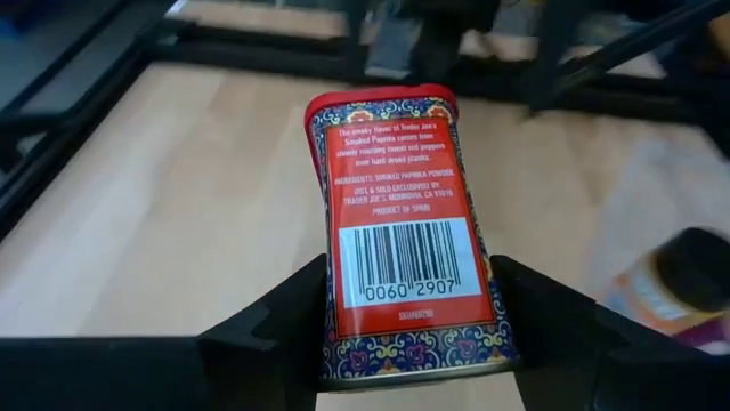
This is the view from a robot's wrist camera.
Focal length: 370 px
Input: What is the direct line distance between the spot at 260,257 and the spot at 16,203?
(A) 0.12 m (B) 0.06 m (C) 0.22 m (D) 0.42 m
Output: C
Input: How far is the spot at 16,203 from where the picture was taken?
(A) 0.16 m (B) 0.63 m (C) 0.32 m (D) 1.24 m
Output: C
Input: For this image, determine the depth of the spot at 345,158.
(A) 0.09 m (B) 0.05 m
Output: A
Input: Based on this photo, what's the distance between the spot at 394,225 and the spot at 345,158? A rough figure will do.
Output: 0.02 m
